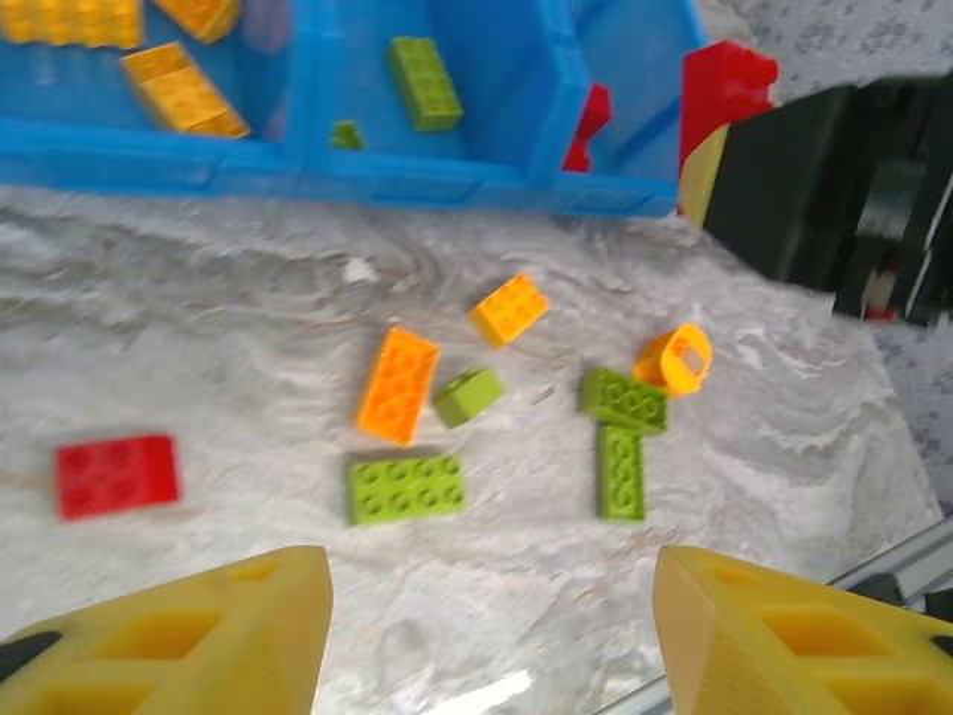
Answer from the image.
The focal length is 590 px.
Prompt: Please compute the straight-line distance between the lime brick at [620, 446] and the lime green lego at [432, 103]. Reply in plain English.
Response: 0.272 m

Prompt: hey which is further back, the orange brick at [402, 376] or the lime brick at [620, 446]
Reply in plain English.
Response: That would be the lime brick.

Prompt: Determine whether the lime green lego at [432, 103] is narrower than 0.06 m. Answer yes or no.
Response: yes

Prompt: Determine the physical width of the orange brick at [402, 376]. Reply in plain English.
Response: About 0.033 m, judging by the image.

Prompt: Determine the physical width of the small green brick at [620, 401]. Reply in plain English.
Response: Close to 0.036 m.

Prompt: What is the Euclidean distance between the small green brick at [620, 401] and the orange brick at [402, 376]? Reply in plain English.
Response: Close to 0.163 m.

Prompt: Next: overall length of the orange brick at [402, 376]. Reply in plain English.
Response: close to 0.064 m

